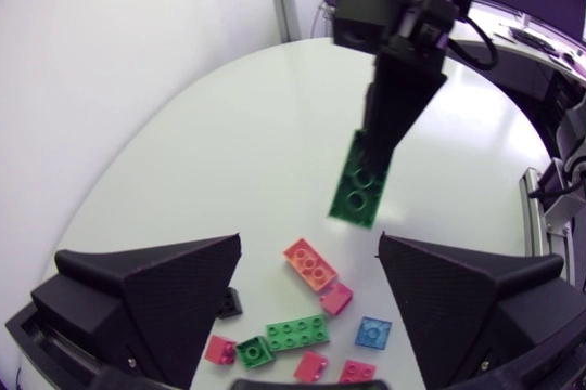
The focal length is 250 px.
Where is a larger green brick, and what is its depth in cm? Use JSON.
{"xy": [360, 182], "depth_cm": 22.0}
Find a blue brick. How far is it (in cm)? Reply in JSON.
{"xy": [373, 332], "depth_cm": 20.8}
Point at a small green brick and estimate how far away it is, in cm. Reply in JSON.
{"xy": [303, 332], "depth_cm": 21.7}
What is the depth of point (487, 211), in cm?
28.5
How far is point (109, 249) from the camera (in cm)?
33.0
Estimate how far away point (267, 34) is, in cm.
100.7
